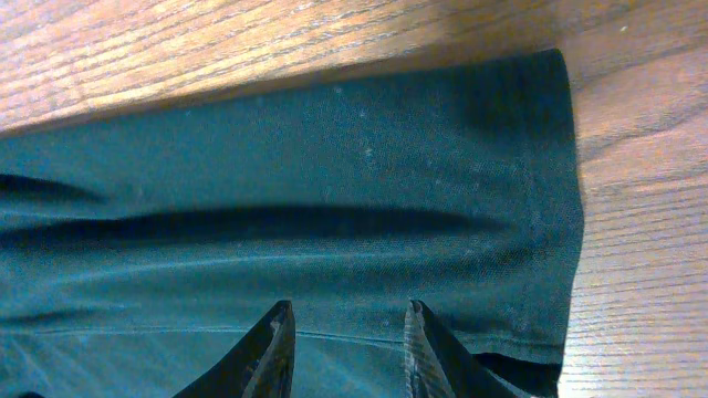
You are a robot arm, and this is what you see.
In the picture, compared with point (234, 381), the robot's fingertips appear higher.
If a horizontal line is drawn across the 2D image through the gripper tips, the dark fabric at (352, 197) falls above it.
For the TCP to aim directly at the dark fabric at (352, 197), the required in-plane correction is 0.0 cm to the right and 0.2 cm up.
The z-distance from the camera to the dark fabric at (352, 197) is 16.6 cm.
